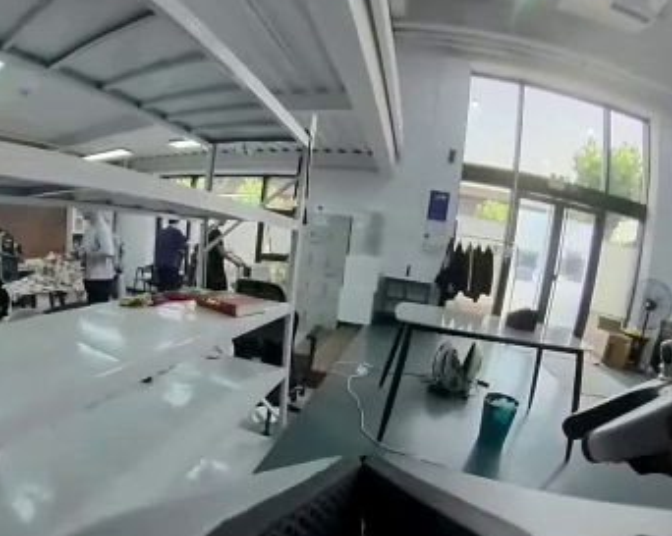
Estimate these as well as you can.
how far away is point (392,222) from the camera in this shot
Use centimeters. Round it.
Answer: 461
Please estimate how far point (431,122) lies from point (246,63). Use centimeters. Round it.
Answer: 316
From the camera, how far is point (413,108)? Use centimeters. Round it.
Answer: 451
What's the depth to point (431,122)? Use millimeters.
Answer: 4476
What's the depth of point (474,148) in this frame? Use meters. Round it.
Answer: 4.52
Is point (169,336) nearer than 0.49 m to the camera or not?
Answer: no
